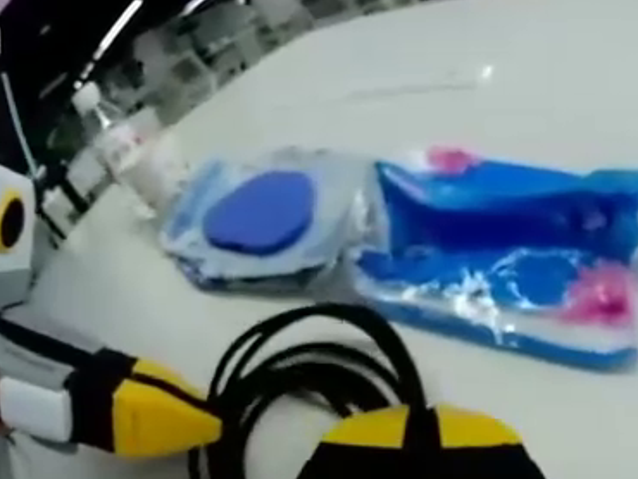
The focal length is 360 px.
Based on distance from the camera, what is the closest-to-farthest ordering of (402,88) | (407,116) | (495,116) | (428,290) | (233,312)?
1. (428,290)
2. (233,312)
3. (495,116)
4. (407,116)
5. (402,88)

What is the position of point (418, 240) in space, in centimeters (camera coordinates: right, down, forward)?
(4.7, 0.0, 16.9)

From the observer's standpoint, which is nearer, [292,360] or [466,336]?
[466,336]

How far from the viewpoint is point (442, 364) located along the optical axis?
132 millimetres

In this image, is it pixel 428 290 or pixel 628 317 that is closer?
pixel 628 317

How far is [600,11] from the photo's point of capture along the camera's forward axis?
0.36 m

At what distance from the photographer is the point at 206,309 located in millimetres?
232

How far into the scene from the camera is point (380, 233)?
17.1 centimetres

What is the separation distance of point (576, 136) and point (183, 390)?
10.50 inches

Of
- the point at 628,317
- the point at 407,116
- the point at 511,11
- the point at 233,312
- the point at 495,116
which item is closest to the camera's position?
the point at 628,317

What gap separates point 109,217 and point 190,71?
299.9cm

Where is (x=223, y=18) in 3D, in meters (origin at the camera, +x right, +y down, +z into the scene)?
(-1.505, -2.960, 4.259)

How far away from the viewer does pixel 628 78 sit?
0.680 ft

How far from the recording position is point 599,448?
0.08 metres

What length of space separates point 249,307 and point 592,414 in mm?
183

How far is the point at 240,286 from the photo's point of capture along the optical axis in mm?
228

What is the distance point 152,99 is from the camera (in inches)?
179.69

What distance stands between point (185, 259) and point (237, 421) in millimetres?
154

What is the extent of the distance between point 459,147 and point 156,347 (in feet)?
0.83

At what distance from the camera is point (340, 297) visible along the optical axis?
0.603 feet

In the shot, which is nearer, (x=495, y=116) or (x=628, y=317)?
(x=628, y=317)

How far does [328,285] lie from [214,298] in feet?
0.29

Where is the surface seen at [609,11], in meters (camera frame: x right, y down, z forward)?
(0.417, -0.373, 0.350)
